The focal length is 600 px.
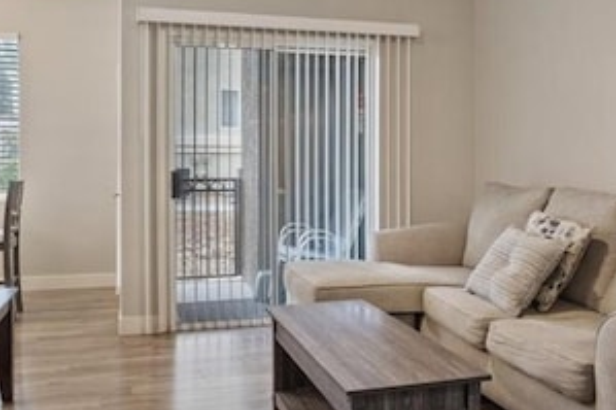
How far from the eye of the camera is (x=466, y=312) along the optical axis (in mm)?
2773

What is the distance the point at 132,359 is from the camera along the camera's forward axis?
11.2ft

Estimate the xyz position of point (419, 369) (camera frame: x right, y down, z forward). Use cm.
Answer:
(35, 52, 192)

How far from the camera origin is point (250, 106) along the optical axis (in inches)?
160

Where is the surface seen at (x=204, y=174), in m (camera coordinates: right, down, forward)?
(-0.69, -0.21, 4.03)

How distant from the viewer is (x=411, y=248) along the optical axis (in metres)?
3.87

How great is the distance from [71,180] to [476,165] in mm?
3426

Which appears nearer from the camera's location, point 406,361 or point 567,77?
point 406,361

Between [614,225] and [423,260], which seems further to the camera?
[423,260]

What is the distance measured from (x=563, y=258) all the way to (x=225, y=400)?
1700mm

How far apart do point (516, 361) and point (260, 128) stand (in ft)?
7.62

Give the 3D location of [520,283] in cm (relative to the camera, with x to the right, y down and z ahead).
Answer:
(95, 35, 274)

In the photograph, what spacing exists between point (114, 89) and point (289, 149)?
2.10 m

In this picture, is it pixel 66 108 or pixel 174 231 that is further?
pixel 66 108

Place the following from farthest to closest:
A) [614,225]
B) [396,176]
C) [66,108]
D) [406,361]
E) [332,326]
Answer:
[66,108] → [396,176] → [614,225] → [332,326] → [406,361]

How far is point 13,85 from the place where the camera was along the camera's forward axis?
201 inches

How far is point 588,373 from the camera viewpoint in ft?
6.84

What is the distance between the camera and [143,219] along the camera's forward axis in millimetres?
3876

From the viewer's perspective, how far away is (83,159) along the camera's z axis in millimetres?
5294

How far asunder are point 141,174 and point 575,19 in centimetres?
277

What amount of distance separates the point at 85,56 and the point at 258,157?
7.26ft

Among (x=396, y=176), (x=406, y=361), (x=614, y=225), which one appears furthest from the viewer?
(x=396, y=176)

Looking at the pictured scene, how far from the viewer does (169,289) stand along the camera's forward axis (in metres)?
3.95
